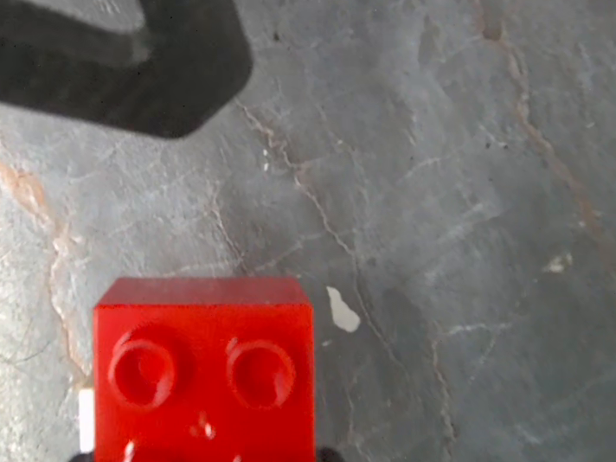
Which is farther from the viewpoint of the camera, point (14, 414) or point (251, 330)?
point (14, 414)

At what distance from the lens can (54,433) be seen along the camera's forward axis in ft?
0.471

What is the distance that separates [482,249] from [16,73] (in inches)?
4.87

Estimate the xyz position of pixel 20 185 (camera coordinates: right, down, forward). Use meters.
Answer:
(-0.072, -0.010, 0.135)

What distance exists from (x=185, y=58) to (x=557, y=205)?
118 millimetres

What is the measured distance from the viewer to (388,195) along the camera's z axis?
0.151m

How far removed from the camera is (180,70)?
6.8 cm

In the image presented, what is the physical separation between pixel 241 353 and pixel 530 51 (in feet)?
0.364

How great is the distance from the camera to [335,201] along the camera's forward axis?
149 millimetres

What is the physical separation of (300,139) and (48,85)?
0.292 feet

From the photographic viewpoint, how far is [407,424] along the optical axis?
158mm

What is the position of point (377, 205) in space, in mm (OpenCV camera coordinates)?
(16, -7, 150)

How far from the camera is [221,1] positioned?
0.063 m

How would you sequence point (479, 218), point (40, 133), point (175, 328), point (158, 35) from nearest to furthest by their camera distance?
point (158, 35), point (175, 328), point (40, 133), point (479, 218)

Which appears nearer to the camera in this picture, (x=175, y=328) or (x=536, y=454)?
(x=175, y=328)

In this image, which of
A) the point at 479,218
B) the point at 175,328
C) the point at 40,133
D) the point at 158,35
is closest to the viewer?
the point at 158,35

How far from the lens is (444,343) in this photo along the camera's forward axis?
0.515ft

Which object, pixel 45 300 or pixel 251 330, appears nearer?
pixel 251 330

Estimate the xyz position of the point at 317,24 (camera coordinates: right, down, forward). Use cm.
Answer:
(0.1, -4.8, 14.3)

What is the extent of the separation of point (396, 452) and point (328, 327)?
33 mm

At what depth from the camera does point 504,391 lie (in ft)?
0.528

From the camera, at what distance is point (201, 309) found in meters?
0.083
